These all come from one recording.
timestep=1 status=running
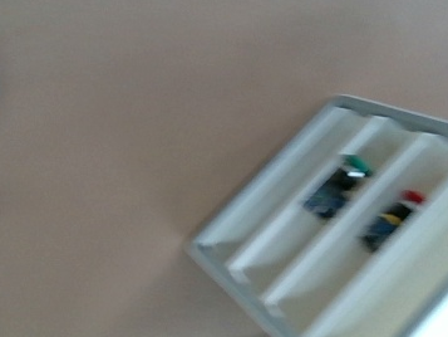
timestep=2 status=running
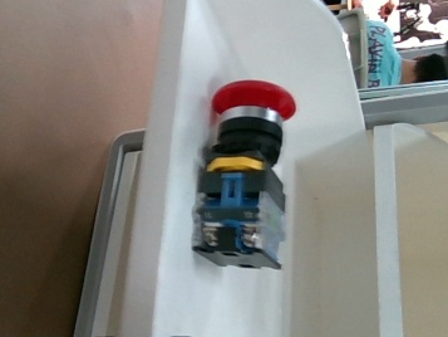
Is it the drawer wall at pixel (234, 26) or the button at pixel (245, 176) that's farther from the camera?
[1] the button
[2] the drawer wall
2
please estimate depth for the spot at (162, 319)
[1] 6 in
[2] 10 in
1
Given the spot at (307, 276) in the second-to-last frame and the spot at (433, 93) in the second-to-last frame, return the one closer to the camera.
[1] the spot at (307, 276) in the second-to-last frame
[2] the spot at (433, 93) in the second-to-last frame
1
